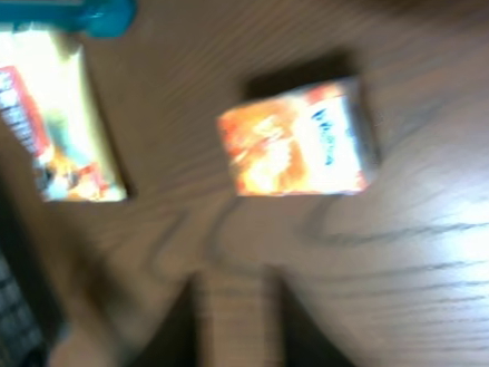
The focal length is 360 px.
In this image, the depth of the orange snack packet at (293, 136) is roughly 7.2 inches.
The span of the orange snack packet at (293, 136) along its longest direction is 2.9 inches.
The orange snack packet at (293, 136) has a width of 2.0 inches.
